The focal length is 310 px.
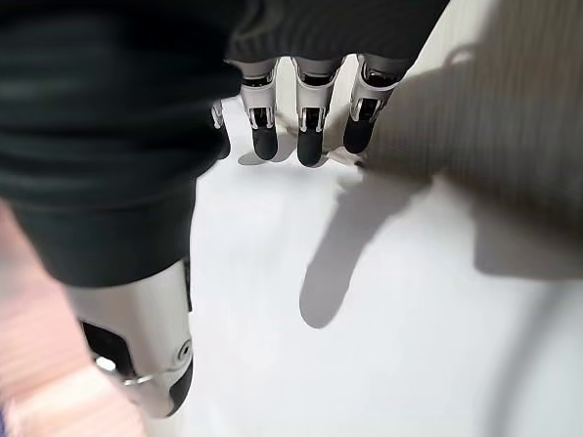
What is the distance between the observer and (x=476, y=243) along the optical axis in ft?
0.525

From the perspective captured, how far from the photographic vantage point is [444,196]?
17.9 centimetres

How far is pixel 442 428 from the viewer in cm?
13.2

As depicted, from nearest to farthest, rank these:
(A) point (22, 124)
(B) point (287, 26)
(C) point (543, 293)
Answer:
(A) point (22, 124) → (B) point (287, 26) → (C) point (543, 293)

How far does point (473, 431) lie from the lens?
126mm

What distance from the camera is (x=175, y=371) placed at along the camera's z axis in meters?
0.077

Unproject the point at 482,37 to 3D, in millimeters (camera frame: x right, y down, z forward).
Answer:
(88, -83, 155)

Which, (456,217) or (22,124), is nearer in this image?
(22,124)

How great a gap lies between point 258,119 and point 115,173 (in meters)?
0.127

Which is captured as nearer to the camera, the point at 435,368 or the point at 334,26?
the point at 334,26

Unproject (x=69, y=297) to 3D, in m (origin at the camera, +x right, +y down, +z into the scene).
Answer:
(-0.045, 0.016, 0.059)

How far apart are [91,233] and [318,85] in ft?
0.396

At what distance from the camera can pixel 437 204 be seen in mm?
178

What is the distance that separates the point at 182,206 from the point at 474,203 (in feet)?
0.527

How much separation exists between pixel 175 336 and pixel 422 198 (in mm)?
156

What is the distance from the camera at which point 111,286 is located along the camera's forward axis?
0.057m

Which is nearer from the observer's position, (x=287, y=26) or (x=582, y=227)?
(x=287, y=26)

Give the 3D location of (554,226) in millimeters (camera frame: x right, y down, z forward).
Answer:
(121, 4, 152)

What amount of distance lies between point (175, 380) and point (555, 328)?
147 mm

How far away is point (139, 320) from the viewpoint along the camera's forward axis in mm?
63

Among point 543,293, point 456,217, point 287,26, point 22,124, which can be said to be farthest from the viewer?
point 456,217

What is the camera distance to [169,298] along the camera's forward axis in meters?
0.066

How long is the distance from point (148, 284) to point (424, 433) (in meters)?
0.139
